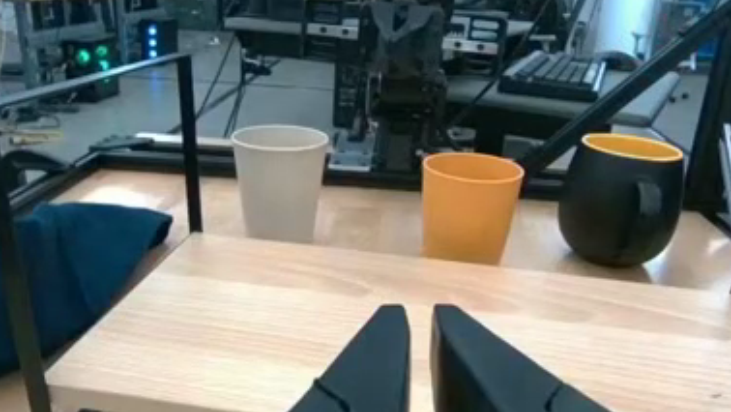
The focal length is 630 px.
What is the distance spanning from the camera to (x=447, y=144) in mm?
788

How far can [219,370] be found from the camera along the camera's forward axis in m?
0.319

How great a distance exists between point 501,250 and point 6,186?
0.351 m

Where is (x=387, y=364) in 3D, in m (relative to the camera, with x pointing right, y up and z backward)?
(0.003, -0.020, -0.080)

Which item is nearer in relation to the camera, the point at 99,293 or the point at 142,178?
the point at 99,293

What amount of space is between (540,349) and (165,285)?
0.234 meters

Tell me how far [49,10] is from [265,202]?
5319 mm

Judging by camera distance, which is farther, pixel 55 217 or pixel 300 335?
pixel 55 217

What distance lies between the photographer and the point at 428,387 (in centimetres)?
31.6

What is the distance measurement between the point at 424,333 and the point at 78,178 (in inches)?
20.57

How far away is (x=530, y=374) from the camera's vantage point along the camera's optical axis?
0.077m

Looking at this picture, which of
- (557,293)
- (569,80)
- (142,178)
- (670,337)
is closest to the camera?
(670,337)

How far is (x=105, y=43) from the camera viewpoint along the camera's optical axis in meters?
5.314

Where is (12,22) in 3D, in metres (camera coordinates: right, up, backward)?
(-2.632, 1.369, -4.673)

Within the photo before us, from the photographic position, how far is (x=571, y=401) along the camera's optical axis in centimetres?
7.0

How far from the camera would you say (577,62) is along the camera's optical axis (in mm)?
1289

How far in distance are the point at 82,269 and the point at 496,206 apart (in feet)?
0.980

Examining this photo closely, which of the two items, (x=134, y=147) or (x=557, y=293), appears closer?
(x=557, y=293)

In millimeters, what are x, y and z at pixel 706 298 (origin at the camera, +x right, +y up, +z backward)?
(233, -63, -423)

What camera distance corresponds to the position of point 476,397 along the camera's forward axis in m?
0.076

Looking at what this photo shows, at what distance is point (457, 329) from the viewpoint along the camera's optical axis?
0.306 ft

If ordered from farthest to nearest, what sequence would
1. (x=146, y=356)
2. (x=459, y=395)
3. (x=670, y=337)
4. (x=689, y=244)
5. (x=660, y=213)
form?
(x=689, y=244) > (x=660, y=213) > (x=670, y=337) > (x=146, y=356) > (x=459, y=395)

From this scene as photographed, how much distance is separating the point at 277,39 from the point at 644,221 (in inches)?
33.32
